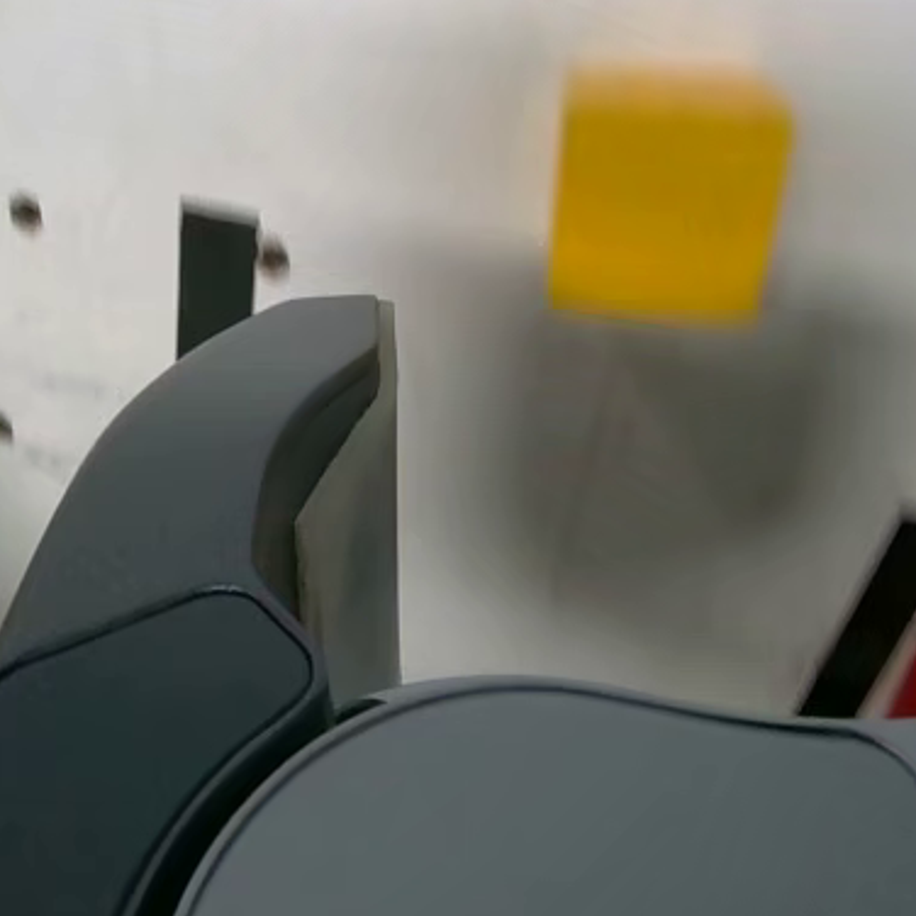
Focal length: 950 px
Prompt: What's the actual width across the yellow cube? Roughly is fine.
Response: 4 centimeters

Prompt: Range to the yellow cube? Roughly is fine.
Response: 17 centimeters

